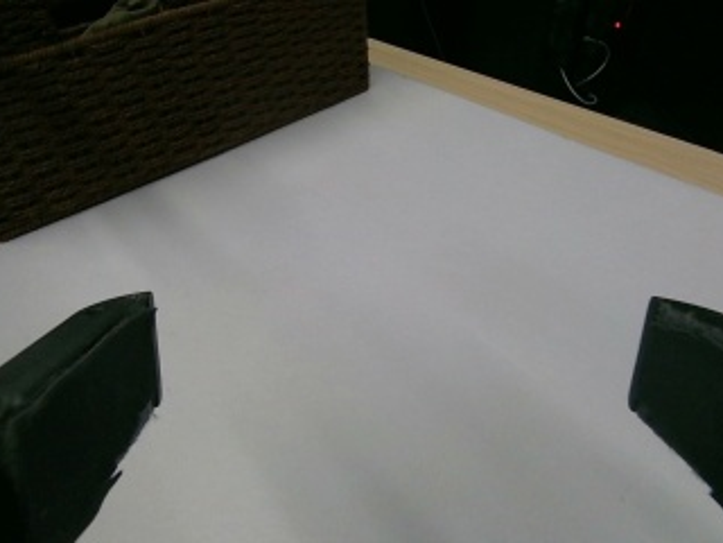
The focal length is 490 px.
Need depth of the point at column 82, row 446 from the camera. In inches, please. 2.6 in
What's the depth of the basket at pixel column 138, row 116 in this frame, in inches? 15.3 in
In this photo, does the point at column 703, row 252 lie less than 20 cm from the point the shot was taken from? Nope
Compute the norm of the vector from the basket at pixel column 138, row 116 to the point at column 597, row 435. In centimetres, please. 38.5 cm
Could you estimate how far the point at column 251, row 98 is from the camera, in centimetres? 44.0 cm
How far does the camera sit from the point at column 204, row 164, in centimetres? 43.9 cm
